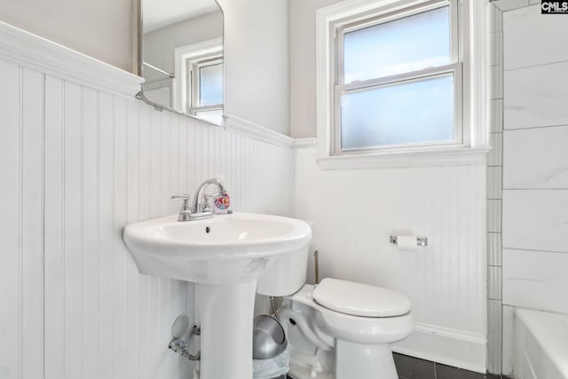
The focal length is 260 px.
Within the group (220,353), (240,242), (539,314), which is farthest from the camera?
(539,314)

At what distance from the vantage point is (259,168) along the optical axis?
1.42 m

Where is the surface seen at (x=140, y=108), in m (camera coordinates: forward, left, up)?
(0.79, 0.44, 0.25)

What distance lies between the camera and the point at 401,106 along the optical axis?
1.56 metres

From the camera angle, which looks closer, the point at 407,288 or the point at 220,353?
the point at 220,353

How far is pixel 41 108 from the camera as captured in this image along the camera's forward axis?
1.89ft

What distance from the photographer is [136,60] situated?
0.80m

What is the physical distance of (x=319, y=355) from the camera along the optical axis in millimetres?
1248

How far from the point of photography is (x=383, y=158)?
4.82ft

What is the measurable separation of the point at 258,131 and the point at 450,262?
47.9 inches

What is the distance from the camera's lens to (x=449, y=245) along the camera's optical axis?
1337 mm

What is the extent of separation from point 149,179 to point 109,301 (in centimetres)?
36

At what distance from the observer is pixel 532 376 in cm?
105

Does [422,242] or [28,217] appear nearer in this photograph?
[28,217]

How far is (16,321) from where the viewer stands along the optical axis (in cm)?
54

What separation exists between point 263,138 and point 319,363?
3.87 ft

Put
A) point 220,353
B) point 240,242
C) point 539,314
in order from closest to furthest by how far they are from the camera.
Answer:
point 240,242 → point 220,353 → point 539,314

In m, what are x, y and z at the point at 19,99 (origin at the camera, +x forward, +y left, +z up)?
(0.54, 0.56, 0.19)

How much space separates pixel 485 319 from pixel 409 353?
0.42 m

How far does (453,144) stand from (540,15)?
66 cm

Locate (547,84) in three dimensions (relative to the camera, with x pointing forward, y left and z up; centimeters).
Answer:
(119, -122, 48)

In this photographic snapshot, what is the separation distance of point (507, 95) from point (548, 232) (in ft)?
2.22

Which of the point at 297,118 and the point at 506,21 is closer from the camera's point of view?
the point at 506,21
